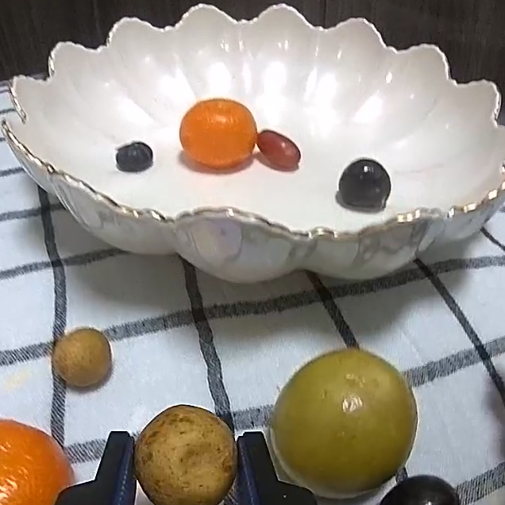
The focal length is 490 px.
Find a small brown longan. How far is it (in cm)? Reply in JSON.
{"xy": [81, 356], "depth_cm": 18.1}
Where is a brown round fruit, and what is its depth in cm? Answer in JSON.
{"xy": [183, 459], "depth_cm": 10.7}
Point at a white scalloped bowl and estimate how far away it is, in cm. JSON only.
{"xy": [428, 100], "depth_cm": 27.6}
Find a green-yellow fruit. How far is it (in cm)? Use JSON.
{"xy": [345, 419], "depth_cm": 13.2}
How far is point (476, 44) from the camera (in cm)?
44.2
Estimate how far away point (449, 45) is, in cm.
46.4
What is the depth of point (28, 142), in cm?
21.4
